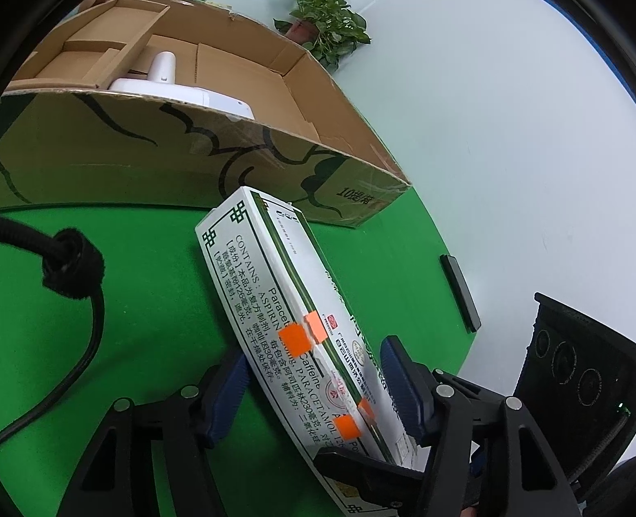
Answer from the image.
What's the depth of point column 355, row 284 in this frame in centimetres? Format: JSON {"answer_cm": 22.3}
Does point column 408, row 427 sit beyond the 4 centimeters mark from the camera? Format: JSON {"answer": true}
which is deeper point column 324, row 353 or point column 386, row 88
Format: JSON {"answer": "point column 386, row 88"}
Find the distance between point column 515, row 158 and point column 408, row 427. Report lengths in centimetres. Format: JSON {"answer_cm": 71.3}
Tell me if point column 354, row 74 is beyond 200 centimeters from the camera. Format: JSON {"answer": false}
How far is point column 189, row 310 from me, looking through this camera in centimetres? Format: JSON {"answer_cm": 11.2}
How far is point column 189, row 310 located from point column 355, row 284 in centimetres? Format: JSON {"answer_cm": 14.8}
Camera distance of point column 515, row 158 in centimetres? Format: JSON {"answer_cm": 47.1}
